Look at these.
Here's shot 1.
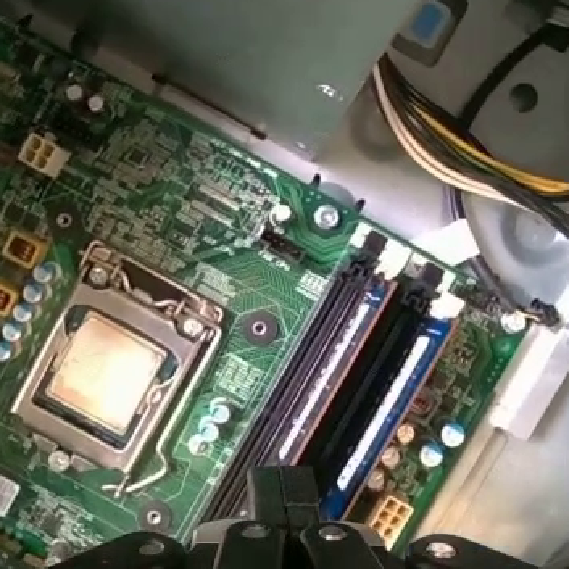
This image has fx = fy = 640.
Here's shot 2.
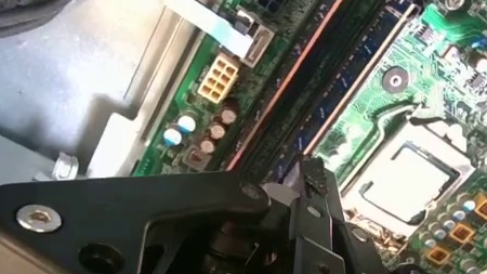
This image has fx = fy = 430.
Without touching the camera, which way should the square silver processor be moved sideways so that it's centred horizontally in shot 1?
right
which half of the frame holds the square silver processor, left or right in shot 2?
right
